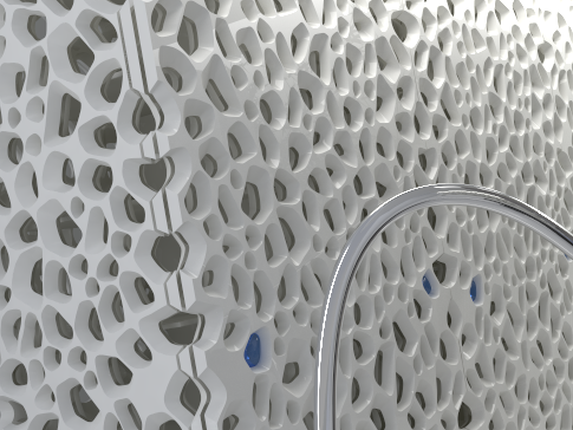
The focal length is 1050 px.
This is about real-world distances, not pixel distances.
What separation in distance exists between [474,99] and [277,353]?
258 cm

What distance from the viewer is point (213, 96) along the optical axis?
13.5ft

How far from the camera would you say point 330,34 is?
474cm

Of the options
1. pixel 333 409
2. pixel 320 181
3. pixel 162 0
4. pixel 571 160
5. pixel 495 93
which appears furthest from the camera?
pixel 571 160

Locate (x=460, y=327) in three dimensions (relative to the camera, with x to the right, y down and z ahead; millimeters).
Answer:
(894, 581, 5364)

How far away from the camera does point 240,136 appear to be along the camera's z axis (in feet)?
13.5

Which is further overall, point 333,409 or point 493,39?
point 493,39

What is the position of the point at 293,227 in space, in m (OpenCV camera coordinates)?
(0.03, 0.05, 4.32)

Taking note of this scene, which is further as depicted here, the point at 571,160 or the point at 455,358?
the point at 571,160

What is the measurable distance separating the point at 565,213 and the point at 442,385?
7.34 feet

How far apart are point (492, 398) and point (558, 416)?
2.95 ft

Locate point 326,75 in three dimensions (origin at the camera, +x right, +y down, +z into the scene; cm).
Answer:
(18, -62, 470)

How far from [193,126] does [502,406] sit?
2.63m

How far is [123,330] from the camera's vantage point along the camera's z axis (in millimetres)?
3856

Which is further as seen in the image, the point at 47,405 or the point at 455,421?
the point at 455,421

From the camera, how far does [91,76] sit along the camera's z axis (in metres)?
3.88

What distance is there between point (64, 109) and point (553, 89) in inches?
158

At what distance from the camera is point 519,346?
5944mm

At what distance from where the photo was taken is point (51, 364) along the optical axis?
13.5 feet

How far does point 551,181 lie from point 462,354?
1.98 meters

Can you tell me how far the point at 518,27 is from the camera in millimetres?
6735

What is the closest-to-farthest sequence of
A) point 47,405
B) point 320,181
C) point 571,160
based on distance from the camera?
point 47,405
point 320,181
point 571,160

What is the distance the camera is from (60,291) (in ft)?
13.7
